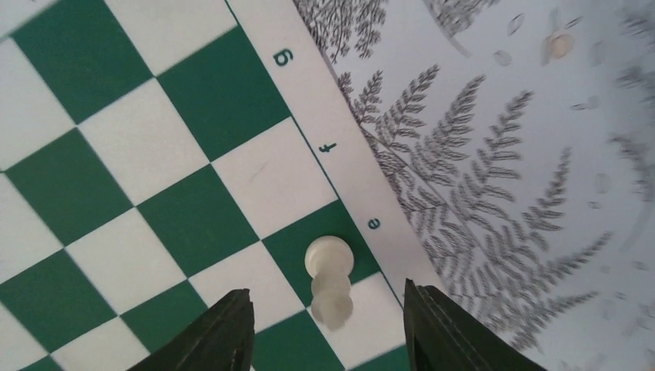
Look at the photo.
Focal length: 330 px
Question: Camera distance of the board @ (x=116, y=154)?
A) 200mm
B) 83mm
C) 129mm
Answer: C) 129mm

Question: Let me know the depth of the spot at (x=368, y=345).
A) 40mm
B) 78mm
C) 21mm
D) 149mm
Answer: D) 149mm

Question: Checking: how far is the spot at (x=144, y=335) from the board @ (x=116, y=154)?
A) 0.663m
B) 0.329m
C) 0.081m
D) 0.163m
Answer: C) 0.081m

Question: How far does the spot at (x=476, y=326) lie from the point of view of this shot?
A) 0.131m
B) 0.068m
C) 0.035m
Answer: B) 0.068m

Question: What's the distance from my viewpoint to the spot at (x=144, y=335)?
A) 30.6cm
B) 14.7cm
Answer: B) 14.7cm

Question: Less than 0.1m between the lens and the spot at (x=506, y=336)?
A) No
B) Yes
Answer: A) No

